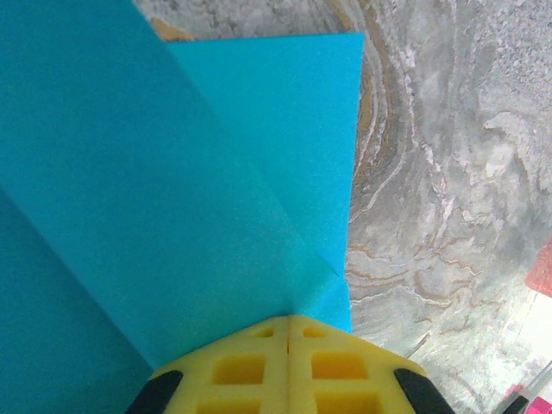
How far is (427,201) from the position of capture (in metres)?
0.117

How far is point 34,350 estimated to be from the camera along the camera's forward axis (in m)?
0.055

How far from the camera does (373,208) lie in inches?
3.91

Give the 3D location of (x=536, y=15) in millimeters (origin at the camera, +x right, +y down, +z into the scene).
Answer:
(90, -67, 118)

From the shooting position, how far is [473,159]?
0.127m

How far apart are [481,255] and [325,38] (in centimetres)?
14.8

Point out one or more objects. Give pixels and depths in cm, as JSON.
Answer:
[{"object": "paper plane", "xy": [172, 172], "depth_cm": 5.8}]

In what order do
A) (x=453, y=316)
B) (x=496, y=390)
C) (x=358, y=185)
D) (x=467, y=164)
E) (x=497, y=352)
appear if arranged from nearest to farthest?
(x=358, y=185), (x=467, y=164), (x=453, y=316), (x=497, y=352), (x=496, y=390)

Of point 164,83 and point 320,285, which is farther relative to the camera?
point 320,285

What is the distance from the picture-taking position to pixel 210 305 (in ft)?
0.239

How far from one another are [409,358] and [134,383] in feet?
0.431

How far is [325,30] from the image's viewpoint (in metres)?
0.069

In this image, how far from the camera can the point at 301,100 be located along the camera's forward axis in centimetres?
6.9

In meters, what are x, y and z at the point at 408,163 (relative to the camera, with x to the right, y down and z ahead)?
(0.039, -0.013, 0.102)

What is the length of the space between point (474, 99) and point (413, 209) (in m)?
0.042

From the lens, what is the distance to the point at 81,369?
6.1 centimetres

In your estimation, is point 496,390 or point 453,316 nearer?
point 453,316

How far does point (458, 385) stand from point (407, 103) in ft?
0.726
